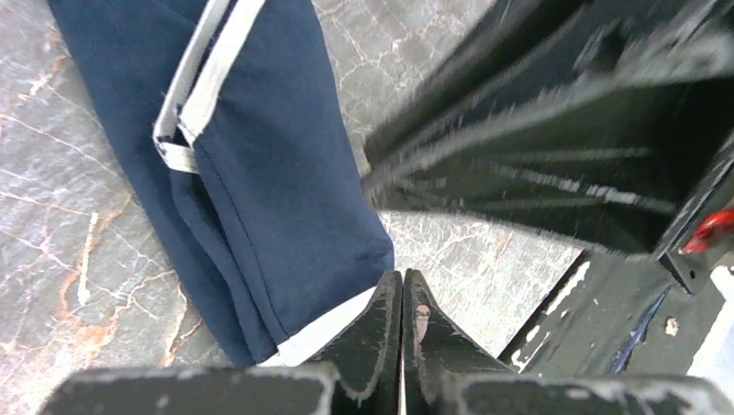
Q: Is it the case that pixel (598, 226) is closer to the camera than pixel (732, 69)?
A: No
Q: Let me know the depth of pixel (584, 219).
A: 4.7 inches
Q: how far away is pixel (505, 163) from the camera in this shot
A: 4.4 inches
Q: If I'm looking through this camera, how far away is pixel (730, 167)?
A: 3.2 inches
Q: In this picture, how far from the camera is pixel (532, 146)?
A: 4.1 inches
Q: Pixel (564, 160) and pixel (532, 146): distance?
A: 0.4 inches
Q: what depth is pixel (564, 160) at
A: 4.2 inches
